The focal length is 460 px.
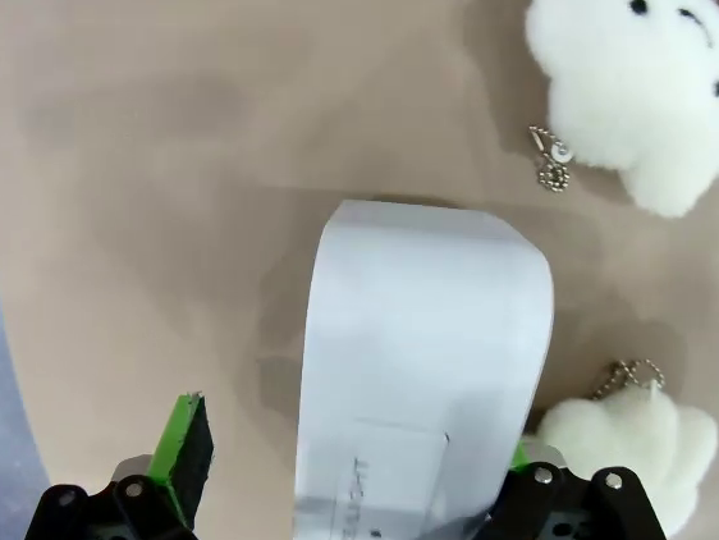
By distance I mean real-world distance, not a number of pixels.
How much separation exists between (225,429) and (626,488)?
145 mm

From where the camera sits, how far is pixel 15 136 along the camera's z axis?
14.1cm

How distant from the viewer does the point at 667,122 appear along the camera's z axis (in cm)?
10.1

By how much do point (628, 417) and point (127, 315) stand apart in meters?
0.185

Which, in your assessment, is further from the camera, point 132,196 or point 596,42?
point 132,196

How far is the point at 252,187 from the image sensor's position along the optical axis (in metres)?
0.146

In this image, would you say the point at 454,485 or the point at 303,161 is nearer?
the point at 454,485

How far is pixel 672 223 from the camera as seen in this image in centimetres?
14.5

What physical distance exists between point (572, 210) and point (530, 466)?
0.086m

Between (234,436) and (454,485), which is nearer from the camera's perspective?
(454,485)

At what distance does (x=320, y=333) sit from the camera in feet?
0.304

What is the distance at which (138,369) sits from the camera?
0.547ft

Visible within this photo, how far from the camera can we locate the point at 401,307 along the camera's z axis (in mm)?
90

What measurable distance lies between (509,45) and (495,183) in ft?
0.149

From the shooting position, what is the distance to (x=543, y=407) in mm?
167

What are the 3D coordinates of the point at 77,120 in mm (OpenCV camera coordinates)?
(-101, -54, 140)

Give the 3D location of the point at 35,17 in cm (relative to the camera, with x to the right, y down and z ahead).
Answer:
(-12.3, -9.8, 12.7)

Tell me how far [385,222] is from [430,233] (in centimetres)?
1.2

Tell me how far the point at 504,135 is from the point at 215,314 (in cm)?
11.5

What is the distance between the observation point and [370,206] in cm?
12.4

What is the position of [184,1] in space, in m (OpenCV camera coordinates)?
(-0.057, -0.089, 0.128)
